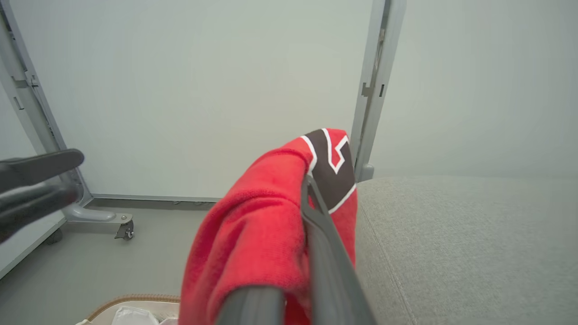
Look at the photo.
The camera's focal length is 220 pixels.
Distance of pixel [315, 57] from the lens?
A. 60.3 cm B. 132.4 cm C. 290.7 cm
Answer:
A
Pixel [121, 155] vs pixel [390, 311]: how much deeper into the scene is the first?
A. 47.3 cm B. 98.0 cm
Answer:
A
Guess how far pixel [56, 307] is from the lens.
A. 103.2 cm B. 52.7 cm
Answer:
B
